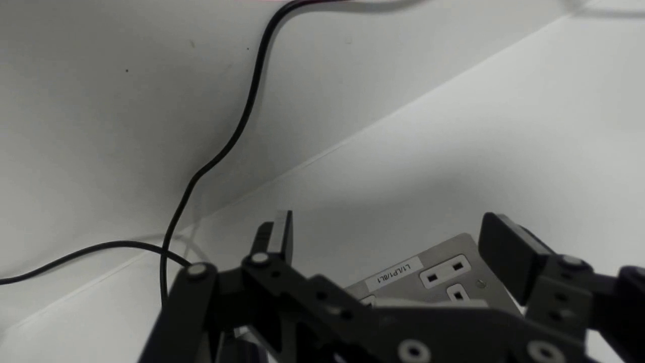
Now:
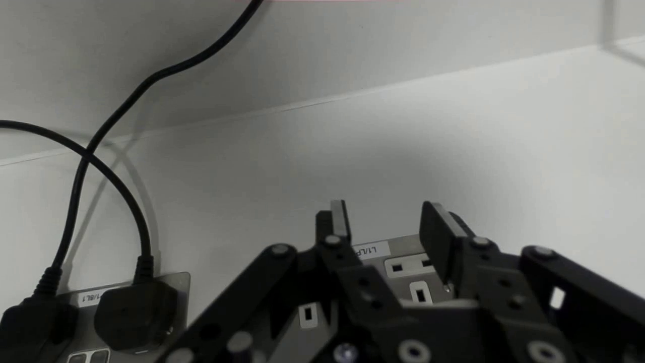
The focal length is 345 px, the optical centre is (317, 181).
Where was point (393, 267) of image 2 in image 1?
[428, 278]
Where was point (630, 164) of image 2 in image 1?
[629, 118]
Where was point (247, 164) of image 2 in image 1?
hidden
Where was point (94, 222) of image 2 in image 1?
hidden
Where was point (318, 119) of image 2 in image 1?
[334, 165]
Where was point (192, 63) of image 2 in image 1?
[220, 157]
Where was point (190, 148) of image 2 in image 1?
[239, 222]
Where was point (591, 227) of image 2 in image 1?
[605, 190]
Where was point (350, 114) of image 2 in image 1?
[359, 152]
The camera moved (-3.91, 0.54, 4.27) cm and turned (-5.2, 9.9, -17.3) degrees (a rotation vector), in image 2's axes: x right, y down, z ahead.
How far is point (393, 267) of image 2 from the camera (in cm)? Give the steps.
Same point in image 1: (428, 278)
Lens distortion: small
With the camera's turn undone = (428, 278) rotated by (5.2, -9.9, 17.3) degrees = (337, 261)
Disparity in x = 337 - 393 = -56 px
Pixels from centre = 337 - 317 = 20 px
Depth = (focal length · move right - pixels from centre · move ahead) / disparity = (345 · (-3.91) - 20 · 4.27) / (-56) = (-1348.95 - 85.4) / (-56) = -1434.35 / (-56) = 25.6 cm
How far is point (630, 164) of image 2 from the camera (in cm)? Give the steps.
Same point in image 1: (629, 118)
Lens distortion: small
With the camera's turn undone = (629, 118) rotated by (5.2, -9.9, 17.3) degrees = (545, 172)
Disparity in x = 545 - 630 = -85 px
Pixels from centre = 545 - 317 = 228 px
Depth = (focal length · move right - pixels from centre · move ahead) / disparity = (345 · (-3.91) - 228 · 4.27) / (-85) = (-1348.95 - 973.56) / (-85) = -2322.51 / (-85) = 27.3 cm
